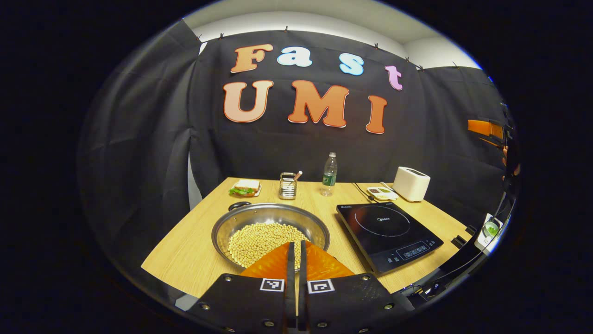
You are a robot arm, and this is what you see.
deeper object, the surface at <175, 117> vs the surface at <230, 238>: surface at <175, 117>
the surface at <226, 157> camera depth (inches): 36.5
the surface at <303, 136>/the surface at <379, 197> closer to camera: surface at <379, 197>
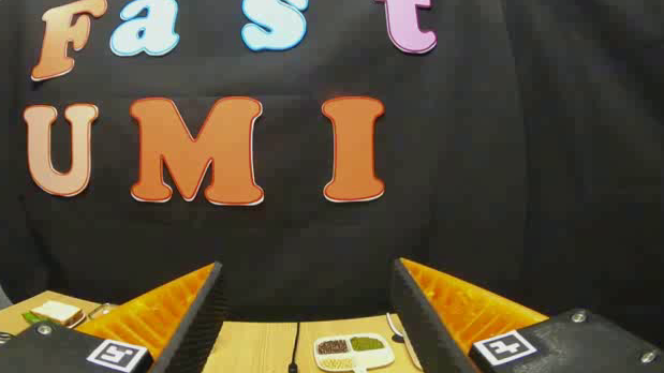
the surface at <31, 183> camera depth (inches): 29.9
